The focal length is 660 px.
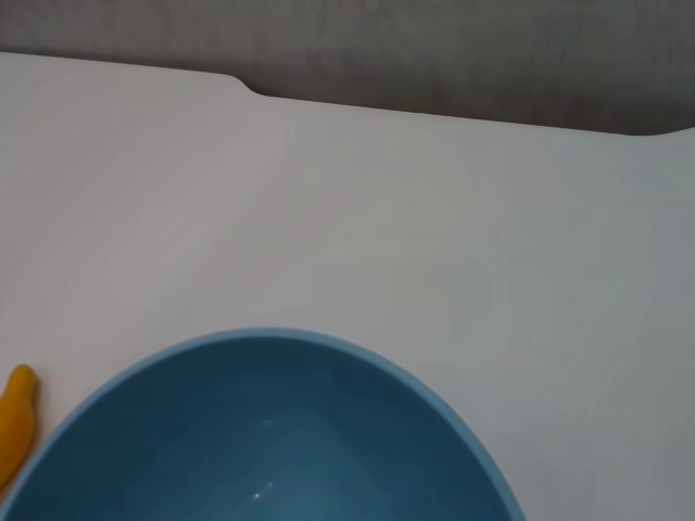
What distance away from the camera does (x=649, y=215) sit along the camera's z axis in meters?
0.401

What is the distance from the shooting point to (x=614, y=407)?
12.48 inches

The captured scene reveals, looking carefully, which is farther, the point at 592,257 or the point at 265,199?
the point at 265,199

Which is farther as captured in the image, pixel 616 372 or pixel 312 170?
pixel 312 170

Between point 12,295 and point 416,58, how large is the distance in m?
0.345

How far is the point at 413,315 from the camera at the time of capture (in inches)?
14.88

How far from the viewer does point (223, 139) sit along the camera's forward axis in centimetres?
54.6

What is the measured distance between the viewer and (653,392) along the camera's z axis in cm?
31.9

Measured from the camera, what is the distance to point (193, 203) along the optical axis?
490 mm

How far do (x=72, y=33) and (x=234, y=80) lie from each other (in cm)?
19.5

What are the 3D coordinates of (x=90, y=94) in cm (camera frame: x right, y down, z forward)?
(-25.6, -16.2, 64.3)

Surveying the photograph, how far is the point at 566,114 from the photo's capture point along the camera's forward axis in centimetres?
50.7

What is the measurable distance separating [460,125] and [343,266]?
0.534ft

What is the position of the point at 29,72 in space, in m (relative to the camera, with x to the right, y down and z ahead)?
(-0.344, -0.201, 0.703)

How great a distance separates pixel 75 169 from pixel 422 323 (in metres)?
0.345

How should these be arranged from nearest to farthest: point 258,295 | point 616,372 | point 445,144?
point 616,372 < point 258,295 < point 445,144

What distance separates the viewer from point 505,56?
19.34 inches

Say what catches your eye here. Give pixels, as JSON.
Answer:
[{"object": "bowl", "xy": [262, 435]}]
